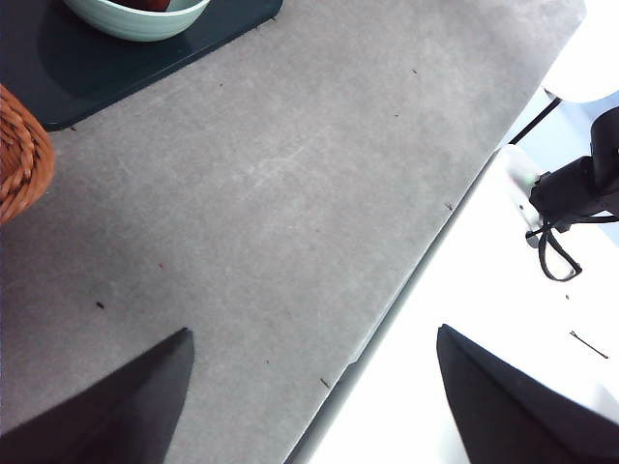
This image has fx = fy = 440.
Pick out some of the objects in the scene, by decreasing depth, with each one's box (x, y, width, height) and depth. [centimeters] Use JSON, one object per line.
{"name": "black tray", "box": [0, 0, 283, 130], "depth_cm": 30.3}
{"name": "light green bowl", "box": [64, 0, 146, 42], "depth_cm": 28.8}
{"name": "brown wicker basket", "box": [0, 84, 54, 140], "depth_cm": 22.0}

